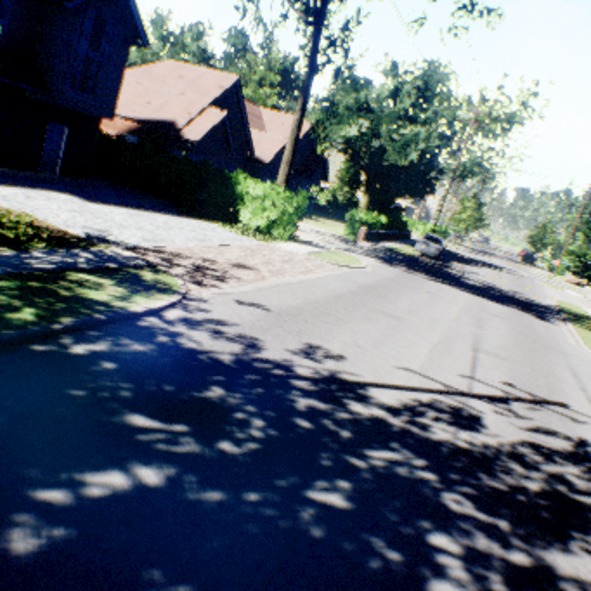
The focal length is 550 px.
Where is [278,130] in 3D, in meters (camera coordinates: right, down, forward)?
(-1.68, -14.29, 47.59)

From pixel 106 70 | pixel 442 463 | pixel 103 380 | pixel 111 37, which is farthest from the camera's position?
pixel 106 70

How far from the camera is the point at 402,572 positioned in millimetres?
5209

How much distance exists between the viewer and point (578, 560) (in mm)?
6500

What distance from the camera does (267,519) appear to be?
527cm

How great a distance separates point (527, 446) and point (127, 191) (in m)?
21.9

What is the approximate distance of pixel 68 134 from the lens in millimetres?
23884

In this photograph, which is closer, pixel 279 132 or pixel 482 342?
pixel 482 342

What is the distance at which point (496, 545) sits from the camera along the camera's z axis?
6.22m

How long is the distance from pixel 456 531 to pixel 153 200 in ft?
74.5

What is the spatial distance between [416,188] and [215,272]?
3541 cm

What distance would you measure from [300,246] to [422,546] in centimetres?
1974

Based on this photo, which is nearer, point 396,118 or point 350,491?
point 350,491

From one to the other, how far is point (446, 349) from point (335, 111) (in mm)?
30962

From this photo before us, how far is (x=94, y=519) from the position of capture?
4474 millimetres

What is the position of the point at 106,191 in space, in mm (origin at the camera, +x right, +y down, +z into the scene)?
(-8504, -4658, 23966)

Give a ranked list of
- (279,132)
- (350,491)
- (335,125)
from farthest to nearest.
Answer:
1. (279,132)
2. (335,125)
3. (350,491)

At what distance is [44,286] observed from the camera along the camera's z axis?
29.9 feet

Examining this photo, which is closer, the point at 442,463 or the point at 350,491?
the point at 350,491

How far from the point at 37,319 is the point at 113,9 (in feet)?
63.8

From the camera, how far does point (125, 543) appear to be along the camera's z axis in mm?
4340

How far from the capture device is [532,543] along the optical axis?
257 inches

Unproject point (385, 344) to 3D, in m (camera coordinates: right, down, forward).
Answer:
(2.01, 1.10, 13.04)
